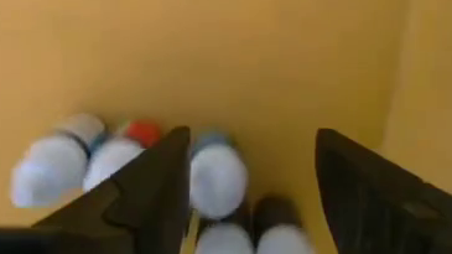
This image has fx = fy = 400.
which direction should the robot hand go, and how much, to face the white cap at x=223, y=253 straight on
0.9 cm left; 3.4 cm down
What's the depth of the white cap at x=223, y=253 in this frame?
Around 11.7 cm
